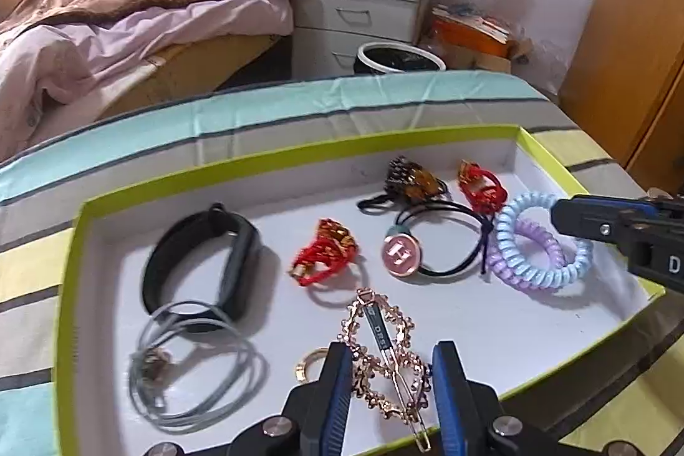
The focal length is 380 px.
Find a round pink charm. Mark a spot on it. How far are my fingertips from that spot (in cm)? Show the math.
Where the fingertips would meet: pixel (394, 354), depth ≈ 13.1 cm
Round pink charm: pixel (399, 252), depth ≈ 18.4 cm
Forward = object depth − fingertip depth = 18.4 − 13.1 = 5.3 cm
Right of the fingertips ≈ 0.3 cm
Down from the fingertips ≈ -3.5 cm
Straight-line distance = √(forward² + right² + down²) = √(5.3² + 0.3² + (-3.5)²) = 6.4 cm
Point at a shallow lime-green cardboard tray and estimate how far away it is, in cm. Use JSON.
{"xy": [361, 145], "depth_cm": 21.2}
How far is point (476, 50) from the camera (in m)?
1.20
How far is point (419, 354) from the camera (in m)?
0.16
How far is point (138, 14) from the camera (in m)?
0.56
